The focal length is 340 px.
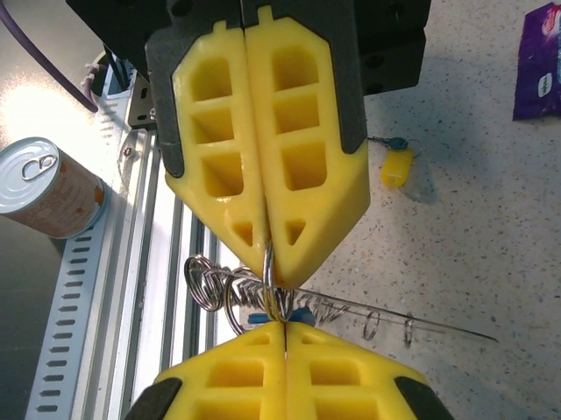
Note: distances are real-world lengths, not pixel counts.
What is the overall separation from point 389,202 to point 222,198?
0.23 m

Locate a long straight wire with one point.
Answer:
[435, 324]

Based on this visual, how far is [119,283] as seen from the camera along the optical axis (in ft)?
0.99

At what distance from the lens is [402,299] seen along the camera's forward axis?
26.0 centimetres

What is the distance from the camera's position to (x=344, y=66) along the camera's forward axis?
7.8 centimetres

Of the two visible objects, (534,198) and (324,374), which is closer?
(324,374)

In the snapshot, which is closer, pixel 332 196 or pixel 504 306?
pixel 332 196

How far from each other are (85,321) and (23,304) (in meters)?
0.07

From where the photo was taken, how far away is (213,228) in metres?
0.09

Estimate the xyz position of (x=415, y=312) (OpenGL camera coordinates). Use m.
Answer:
(0.100, -0.074, -0.255)

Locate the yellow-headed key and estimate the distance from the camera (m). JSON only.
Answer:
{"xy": [396, 165], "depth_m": 0.296}

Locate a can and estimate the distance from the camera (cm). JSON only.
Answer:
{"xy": [48, 188], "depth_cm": 27.8}

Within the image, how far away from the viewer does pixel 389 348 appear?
0.813 feet

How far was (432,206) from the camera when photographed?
0.29 metres

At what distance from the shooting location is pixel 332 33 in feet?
0.26

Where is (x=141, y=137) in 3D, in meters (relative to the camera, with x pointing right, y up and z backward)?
(-0.151, 0.082, -0.368)

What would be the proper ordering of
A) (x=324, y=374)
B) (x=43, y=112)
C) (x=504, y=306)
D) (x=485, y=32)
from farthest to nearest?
(x=43, y=112) → (x=485, y=32) → (x=504, y=306) → (x=324, y=374)

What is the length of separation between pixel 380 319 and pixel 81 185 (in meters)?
0.28

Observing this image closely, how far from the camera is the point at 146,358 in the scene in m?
0.27

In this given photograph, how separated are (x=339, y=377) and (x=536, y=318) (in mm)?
241
